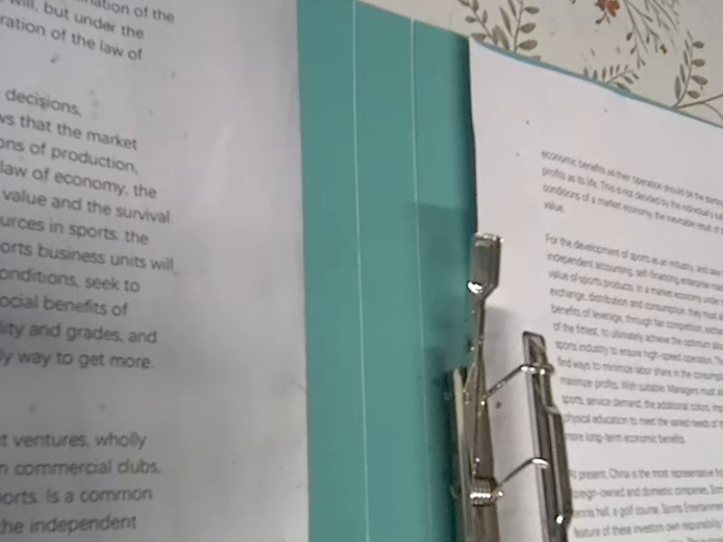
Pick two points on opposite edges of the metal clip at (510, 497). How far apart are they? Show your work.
True size ≈ 2.9 cm
Endpoints: (457, 500), (570, 495)
Size in pixels = √((570 − 457)² + (500 − 495)²) = 113 px
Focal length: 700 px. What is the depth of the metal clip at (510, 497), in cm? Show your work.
Depth = focal length × true size ÷ size in pixels = 700 × 2.9 ÷ 113 = 18.0 cm
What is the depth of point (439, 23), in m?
0.231
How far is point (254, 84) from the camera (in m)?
0.180
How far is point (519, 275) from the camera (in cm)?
22.1
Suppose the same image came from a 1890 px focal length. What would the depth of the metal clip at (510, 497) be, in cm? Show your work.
Depth = focal length × true size ÷ size in pixels = 1890 × 2.9 ÷ 113 = 48.5 cm
